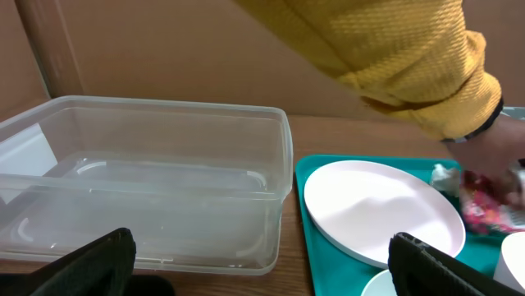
For the fingertips to be even with the plate @ [369, 201], the arm must advance 8.7 inches.
Centering the tool tip on the plate @ [369, 201] calls for a sideways translation of 5.6 inches right.
The sideways correction needed to align the end effector with the teal tray @ [341, 275] is 3.1 inches right.
Looking down the gripper's axis, the fingertips are behind the teal tray @ [341, 275] by 4.5 inches.
